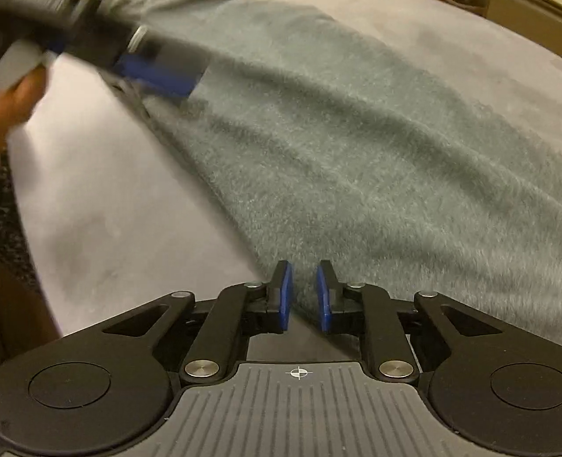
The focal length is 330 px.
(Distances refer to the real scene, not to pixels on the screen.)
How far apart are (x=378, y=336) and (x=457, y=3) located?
1.774 metres

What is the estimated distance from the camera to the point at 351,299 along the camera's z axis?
10.0 cm

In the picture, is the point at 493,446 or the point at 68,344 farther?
the point at 68,344

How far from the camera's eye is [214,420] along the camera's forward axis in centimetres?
5.0

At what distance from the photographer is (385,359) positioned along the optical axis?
6.4 cm

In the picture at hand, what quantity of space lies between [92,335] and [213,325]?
3.1 cm

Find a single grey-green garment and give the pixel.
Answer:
(340, 150)

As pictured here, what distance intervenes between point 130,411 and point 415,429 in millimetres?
50

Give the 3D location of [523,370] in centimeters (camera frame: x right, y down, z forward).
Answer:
(5.1, 3.2, 5.1)

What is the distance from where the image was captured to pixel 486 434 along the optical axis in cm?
4.0

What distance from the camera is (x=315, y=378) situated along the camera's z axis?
60 mm

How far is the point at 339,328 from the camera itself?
0.313 feet

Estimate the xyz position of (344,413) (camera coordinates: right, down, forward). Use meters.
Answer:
(0.011, 0.033, 0.051)

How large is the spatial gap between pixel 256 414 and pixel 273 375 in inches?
0.42

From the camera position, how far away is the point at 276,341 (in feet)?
0.459

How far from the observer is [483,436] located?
0.130ft

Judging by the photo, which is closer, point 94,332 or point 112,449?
point 112,449
